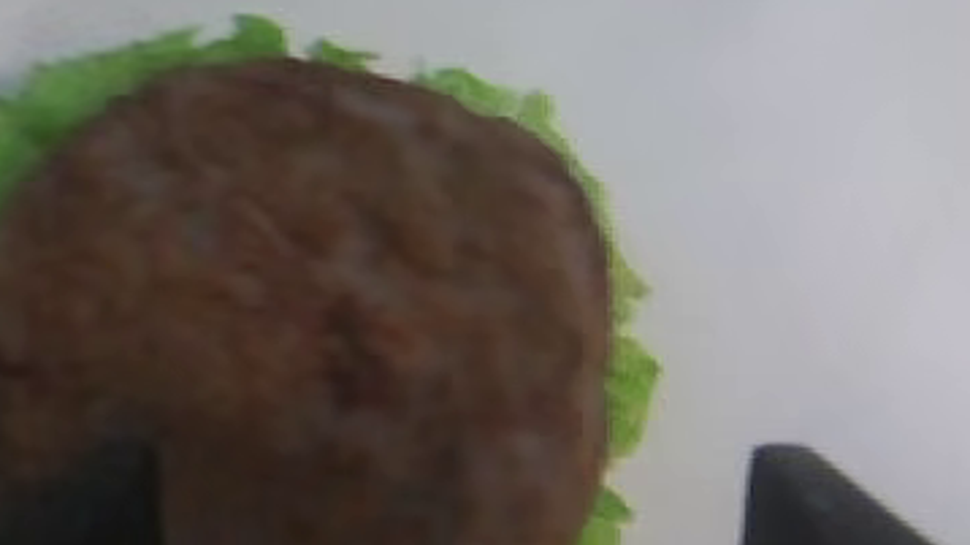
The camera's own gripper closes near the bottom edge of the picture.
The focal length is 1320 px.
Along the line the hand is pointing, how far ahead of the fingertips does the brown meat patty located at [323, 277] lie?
About 5.9 cm.
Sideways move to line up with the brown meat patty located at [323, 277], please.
1.7 cm to the left.
